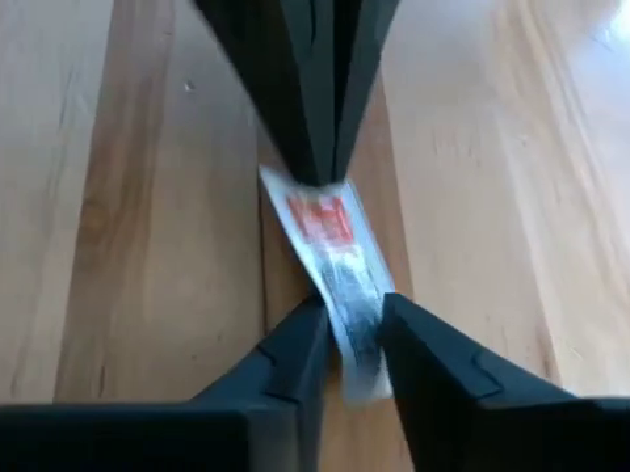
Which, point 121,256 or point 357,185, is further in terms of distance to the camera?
point 357,185

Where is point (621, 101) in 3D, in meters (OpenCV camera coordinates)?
(0.099, -0.043, 0.136)

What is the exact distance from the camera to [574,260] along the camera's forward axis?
11.3 centimetres

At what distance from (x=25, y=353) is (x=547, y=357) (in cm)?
10.9

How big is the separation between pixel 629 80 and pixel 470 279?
0.10 m

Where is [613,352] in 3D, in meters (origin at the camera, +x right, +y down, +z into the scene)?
(0.077, 0.030, 0.109)

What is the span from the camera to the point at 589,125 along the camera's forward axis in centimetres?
12.8

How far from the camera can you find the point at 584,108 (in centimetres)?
13.0

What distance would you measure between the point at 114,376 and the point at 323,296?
0.04 metres

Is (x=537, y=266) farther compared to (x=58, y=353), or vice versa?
(x=537, y=266)

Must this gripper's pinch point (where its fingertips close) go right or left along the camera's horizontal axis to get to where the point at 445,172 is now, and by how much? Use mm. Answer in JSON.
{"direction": "right", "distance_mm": 22}

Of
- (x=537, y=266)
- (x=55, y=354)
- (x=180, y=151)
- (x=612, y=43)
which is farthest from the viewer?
(x=612, y=43)

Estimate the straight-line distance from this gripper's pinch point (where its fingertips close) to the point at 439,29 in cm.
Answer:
8.2

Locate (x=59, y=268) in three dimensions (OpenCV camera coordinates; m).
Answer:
(-0.043, 0.005, 0.071)

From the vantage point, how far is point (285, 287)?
0.08 metres

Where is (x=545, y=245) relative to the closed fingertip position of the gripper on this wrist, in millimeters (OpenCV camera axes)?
(50, -16, 2)

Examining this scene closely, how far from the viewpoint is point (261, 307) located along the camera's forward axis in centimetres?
8.0

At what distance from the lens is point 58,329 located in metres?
0.07

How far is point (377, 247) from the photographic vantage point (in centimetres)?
9.2

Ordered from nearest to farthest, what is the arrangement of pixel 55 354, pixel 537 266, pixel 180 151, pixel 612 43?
1. pixel 55 354
2. pixel 180 151
3. pixel 537 266
4. pixel 612 43

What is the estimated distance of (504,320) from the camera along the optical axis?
0.10 m

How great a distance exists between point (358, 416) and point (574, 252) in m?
0.07

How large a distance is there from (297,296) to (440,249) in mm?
38

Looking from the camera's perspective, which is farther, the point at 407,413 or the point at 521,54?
the point at 521,54

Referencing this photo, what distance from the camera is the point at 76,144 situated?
0.08 metres

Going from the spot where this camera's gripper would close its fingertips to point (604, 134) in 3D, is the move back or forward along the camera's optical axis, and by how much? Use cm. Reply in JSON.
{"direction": "forward", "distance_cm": 2.0}

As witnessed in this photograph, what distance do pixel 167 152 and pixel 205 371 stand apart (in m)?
0.04
